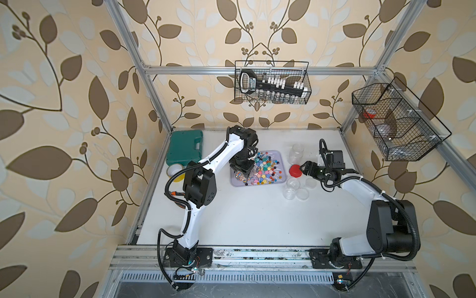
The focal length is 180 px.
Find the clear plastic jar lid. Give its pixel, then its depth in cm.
(302, 193), 95.0 cm
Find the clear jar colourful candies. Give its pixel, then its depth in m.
(293, 184), 0.861 m
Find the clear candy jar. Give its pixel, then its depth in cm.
(296, 154), 97.5 cm
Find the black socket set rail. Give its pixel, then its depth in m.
(249, 81), 0.867 m
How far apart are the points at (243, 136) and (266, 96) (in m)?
0.351
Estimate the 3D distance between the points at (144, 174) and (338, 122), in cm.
123.3
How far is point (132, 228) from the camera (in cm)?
87.8
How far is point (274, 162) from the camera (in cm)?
104.9
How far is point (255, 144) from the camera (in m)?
0.784
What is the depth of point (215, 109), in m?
1.142
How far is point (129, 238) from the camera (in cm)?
85.4
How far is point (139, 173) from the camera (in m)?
0.944
